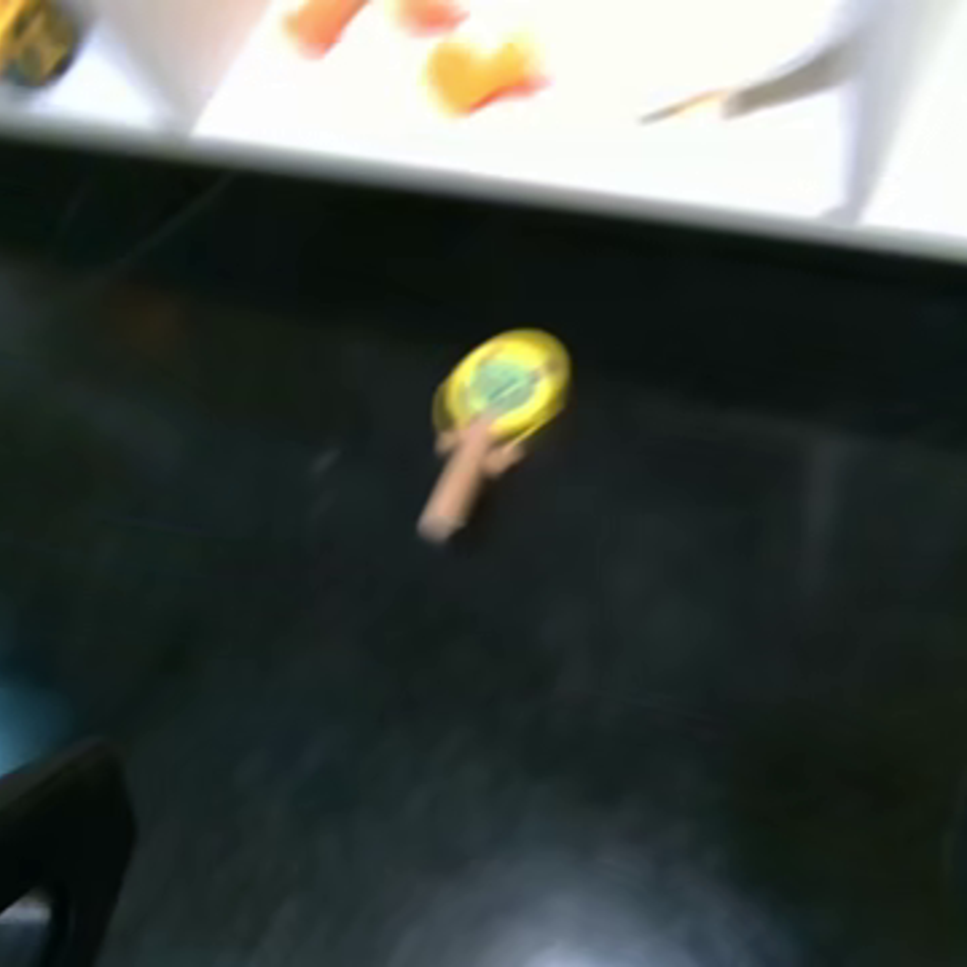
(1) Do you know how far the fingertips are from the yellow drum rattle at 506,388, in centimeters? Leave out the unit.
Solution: 32.0
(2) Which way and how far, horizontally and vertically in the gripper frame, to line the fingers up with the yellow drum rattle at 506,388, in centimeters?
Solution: left by 2.7, down by 7.8
